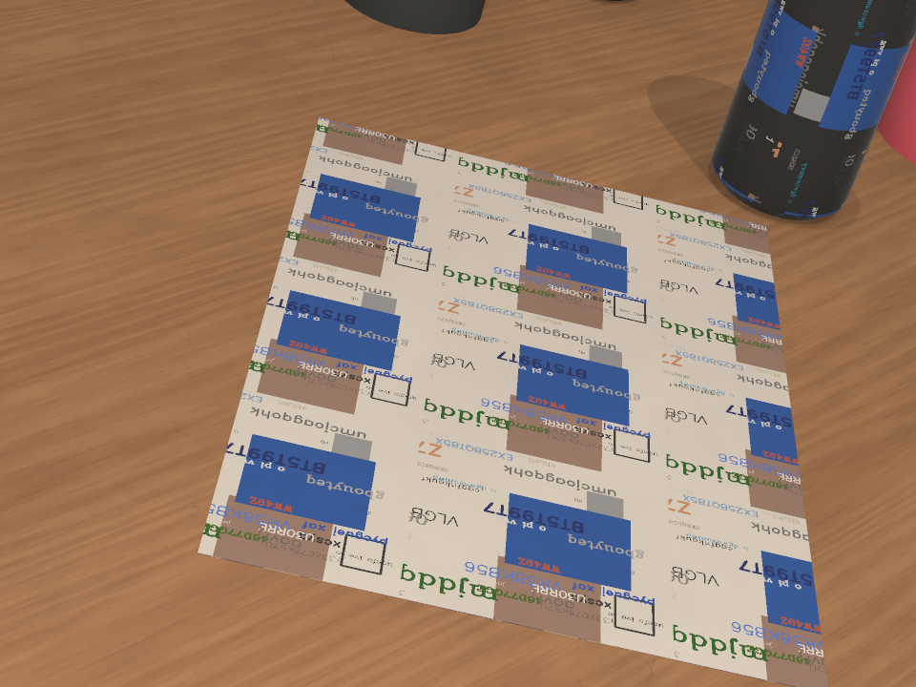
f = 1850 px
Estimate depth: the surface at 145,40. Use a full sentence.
Looking through the camera, the surface at 145,40 is about 0.853 m away.
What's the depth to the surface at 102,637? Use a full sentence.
Relative to the camera, the surface at 102,637 sits at a depth of 0.550 m.
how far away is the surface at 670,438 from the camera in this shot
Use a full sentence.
Along the camera's viewing axis, the surface at 670,438 is 0.698 m out.
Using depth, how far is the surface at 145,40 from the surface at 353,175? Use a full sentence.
Measured in 3D, the distance from the surface at 145,40 to the surface at 353,175 is 0.131 m.
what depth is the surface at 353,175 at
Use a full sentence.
The camera is separated from the surface at 353,175 by 0.799 m.
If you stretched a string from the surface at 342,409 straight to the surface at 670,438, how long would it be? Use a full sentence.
The actual distance between the surface at 342,409 and the surface at 670,438 is close to 0.127 m.
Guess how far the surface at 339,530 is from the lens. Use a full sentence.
The z-distance from the camera to the surface at 339,530 is 0.613 m.
